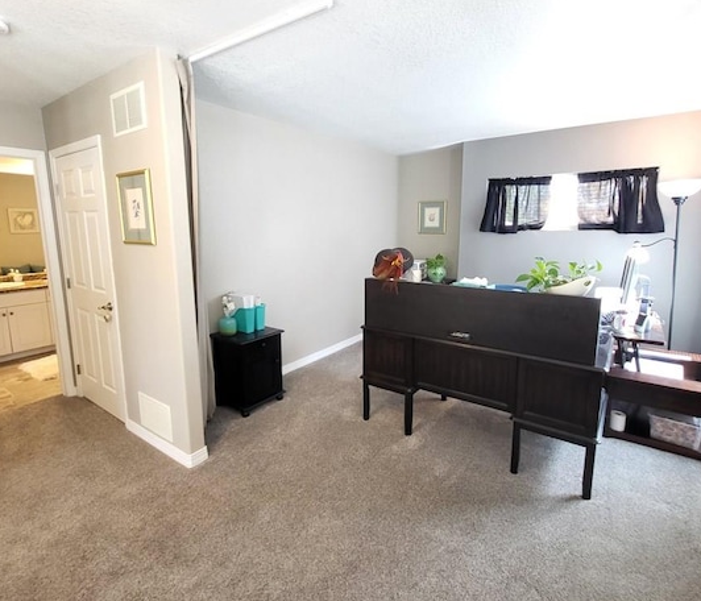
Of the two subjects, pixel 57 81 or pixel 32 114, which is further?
pixel 32 114

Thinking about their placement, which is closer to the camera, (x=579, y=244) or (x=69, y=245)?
(x=69, y=245)

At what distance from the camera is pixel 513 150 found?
13.4 feet

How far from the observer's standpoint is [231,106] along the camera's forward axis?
2998mm

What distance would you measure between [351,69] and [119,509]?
9.39 ft

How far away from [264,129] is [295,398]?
8.09 ft

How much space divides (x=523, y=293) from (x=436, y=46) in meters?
1.44

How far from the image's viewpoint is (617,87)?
2.56m

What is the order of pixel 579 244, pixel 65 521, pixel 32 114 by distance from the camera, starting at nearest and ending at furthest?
pixel 65 521 < pixel 32 114 < pixel 579 244

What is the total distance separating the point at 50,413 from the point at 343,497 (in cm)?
258

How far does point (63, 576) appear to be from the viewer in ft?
5.46

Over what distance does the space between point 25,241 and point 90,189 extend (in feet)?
9.93

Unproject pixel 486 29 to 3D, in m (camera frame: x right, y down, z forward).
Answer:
(0.69, -1.36, 1.79)

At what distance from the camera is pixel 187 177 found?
2.24m

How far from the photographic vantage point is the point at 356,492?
2135 millimetres

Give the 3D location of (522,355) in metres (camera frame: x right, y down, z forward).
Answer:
(0.99, 0.31, 2.09)

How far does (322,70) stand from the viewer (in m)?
2.28

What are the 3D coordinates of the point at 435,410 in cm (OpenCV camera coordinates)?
(71, 91, 307)

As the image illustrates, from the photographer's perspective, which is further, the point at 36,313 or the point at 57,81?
the point at 36,313

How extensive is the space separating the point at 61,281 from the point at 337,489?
9.41 feet

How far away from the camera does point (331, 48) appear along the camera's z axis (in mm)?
1980

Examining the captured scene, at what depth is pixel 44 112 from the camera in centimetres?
288

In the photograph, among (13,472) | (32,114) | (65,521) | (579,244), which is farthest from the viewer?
(579,244)
